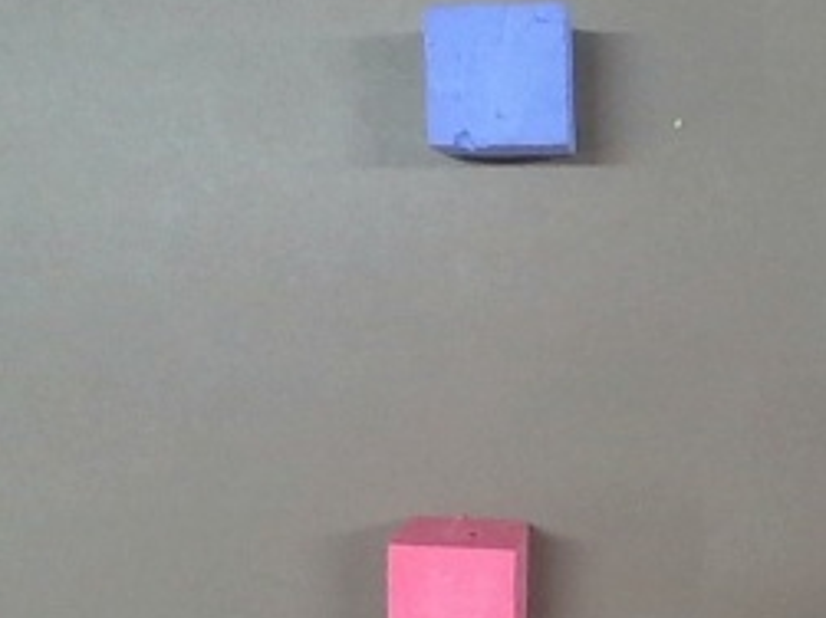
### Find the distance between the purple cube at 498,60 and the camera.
54.5cm, roughly.

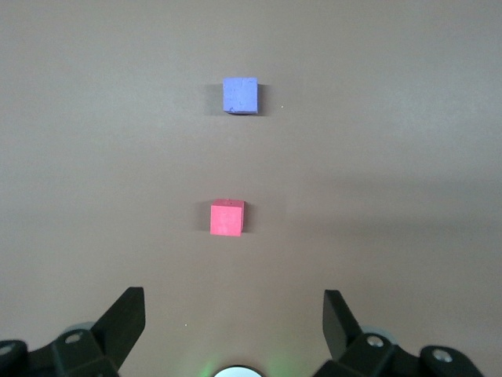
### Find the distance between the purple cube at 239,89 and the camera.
54.8cm, roughly.

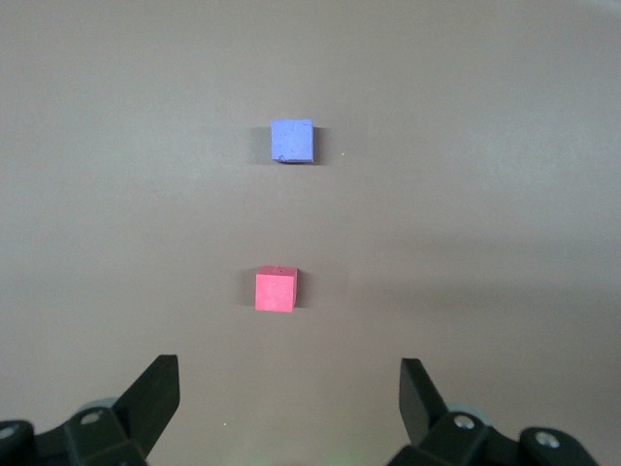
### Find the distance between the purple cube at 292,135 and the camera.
56.2cm, roughly.

